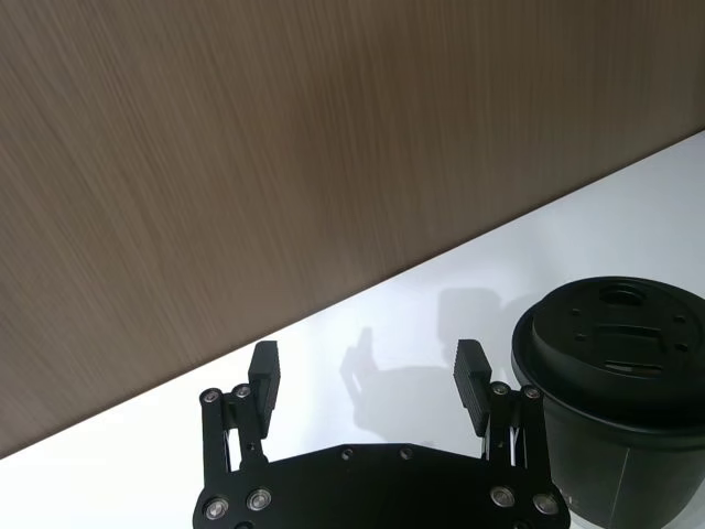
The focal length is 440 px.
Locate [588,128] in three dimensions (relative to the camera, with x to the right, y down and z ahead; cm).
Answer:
(27.1, -15.8, 49.0)

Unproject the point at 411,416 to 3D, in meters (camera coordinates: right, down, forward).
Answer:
(0.040, 0.100, 0.290)

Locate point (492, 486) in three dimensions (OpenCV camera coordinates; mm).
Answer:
(37, 57, 111)

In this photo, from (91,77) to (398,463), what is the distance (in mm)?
295

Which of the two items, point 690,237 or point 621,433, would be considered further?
point 690,237

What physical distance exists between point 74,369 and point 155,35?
25.6 cm

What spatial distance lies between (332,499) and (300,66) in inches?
12.10

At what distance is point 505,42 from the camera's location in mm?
398

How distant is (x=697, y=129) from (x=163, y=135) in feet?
2.228

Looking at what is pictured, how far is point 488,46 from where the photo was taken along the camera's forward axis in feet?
1.289

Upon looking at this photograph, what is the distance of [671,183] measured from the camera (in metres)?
0.484

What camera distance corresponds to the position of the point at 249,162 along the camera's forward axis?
33.9cm

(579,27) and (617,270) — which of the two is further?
(579,27)

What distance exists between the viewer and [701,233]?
39.5 centimetres

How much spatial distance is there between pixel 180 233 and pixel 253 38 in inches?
6.05

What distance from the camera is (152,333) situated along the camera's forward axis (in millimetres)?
357

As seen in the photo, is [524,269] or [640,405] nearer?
[640,405]

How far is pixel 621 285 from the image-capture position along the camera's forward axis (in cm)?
19.4

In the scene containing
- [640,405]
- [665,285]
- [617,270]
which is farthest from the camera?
[617,270]

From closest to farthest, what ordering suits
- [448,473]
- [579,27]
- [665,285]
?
[448,473], [665,285], [579,27]

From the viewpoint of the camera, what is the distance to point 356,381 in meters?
0.327

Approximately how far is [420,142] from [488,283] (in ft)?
0.473

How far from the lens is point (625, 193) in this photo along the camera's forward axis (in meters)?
0.487
